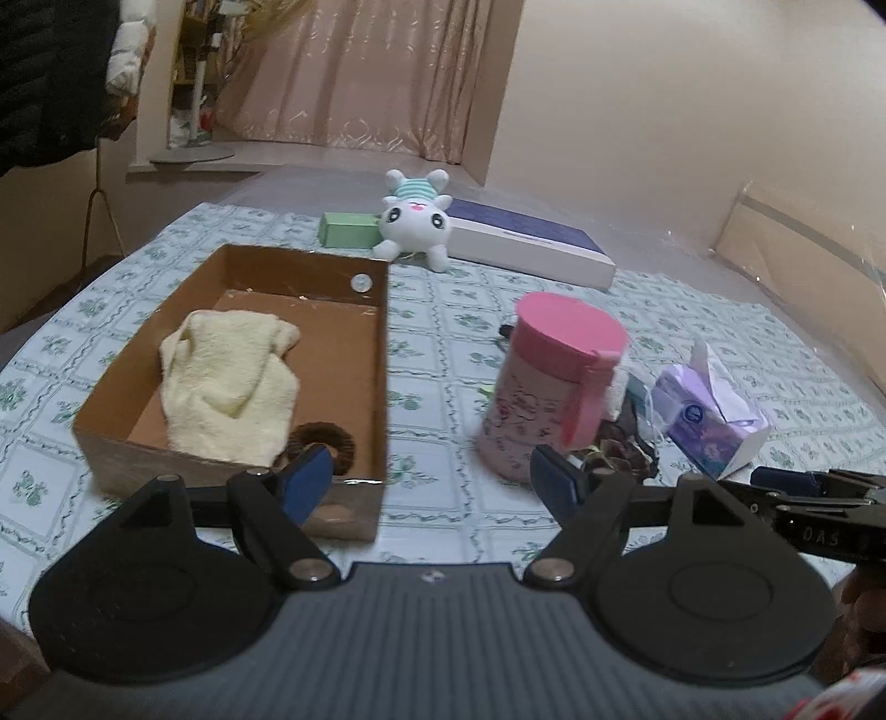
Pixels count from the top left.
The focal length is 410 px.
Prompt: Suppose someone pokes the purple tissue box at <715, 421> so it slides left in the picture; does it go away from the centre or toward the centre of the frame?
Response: toward the centre

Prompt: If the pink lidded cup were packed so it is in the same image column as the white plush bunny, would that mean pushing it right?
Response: no

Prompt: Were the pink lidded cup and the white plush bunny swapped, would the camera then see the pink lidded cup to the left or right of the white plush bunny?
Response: left

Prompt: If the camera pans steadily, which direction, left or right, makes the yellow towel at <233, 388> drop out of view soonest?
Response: right

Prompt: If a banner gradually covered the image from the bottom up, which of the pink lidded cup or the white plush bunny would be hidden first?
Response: the pink lidded cup

